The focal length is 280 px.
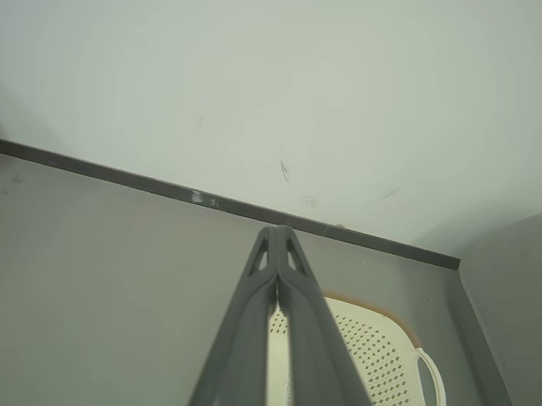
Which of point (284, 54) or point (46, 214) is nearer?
point (284, 54)

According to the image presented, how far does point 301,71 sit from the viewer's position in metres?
0.492

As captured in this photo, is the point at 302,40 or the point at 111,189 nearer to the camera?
the point at 302,40

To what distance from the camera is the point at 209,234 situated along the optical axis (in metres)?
0.673

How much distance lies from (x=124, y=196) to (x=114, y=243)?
0.147m

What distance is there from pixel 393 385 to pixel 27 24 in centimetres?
91.7

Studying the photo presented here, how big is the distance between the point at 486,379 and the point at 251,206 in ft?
1.996

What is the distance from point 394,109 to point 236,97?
0.303 metres

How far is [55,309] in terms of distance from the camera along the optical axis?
475mm

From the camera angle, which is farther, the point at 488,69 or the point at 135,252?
the point at 135,252

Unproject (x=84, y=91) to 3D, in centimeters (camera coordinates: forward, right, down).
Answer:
(57.9, -39.3, -23.6)

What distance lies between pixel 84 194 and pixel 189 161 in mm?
270

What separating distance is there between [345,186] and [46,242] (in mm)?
642

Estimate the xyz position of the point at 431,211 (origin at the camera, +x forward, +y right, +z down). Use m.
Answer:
(0.652, 0.388, 0.022)

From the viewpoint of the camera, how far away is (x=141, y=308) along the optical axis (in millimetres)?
511

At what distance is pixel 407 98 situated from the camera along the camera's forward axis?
49.2 centimetres

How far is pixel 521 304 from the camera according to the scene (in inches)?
17.54

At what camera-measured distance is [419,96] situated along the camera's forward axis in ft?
1.594

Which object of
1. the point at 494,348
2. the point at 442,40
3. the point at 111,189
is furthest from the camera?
the point at 111,189

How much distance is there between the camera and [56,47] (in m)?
0.524

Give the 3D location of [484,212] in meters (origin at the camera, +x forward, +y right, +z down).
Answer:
(0.630, 0.506, 0.023)

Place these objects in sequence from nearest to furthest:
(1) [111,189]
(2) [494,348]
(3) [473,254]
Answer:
1. (2) [494,348]
2. (3) [473,254]
3. (1) [111,189]

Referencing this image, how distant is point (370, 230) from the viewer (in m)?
0.723
